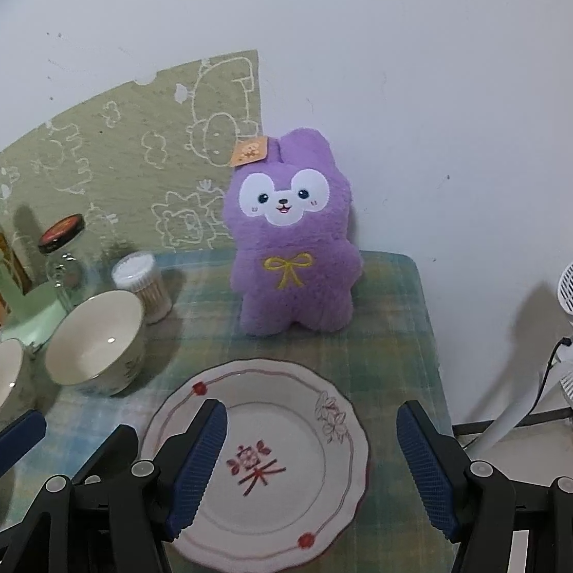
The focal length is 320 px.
I'm about to grab the purple plush rabbit seen at (292, 240). How wide is it? (in metres) -> about 0.118 meters
Which would the camera see as farther away: the large bowl seen at (94, 343) or the red character seen at (270, 465)? -> the large bowl
